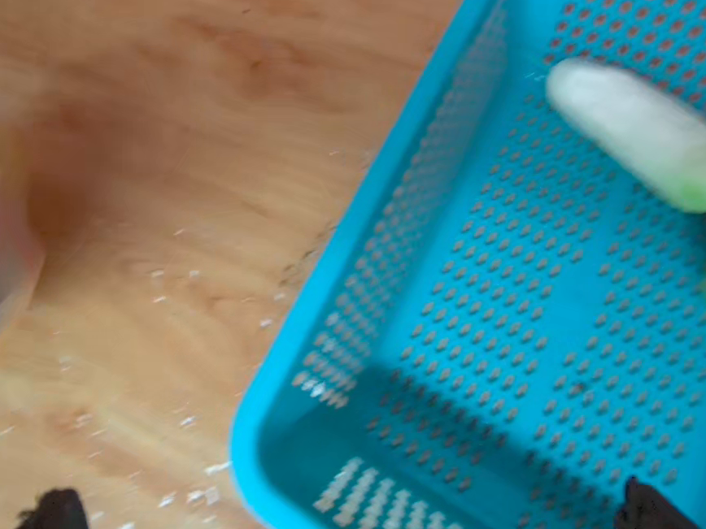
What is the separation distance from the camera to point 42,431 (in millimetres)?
380

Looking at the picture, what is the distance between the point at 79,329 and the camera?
1.298 ft

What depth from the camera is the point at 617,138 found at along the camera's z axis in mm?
349

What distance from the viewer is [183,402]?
37.5 centimetres

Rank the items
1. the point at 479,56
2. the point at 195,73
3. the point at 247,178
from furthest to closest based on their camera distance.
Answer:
the point at 195,73 → the point at 247,178 → the point at 479,56

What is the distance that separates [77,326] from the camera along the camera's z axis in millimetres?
396

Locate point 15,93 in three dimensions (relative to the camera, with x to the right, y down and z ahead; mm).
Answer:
(-288, -138, 455)

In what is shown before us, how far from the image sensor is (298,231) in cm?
39.7

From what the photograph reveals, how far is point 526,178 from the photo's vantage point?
38.4 cm

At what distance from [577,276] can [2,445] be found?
396mm

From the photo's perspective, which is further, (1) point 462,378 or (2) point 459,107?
(1) point 462,378

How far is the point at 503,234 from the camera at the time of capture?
37.6 centimetres

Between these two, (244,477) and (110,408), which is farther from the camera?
(110,408)

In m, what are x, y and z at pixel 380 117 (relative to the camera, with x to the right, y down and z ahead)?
(0.020, -0.108, 0.412)

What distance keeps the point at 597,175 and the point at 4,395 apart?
0.43 meters

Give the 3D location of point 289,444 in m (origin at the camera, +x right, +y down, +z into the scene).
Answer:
(-0.032, 0.083, 0.288)

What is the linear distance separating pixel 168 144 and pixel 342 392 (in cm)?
23.1

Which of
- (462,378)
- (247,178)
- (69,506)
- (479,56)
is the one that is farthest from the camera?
(247,178)

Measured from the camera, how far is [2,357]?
15.61 inches

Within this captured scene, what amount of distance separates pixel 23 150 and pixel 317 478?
0.35 meters

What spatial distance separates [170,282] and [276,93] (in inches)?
6.26

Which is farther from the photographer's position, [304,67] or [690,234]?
[304,67]

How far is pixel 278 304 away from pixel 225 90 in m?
0.17
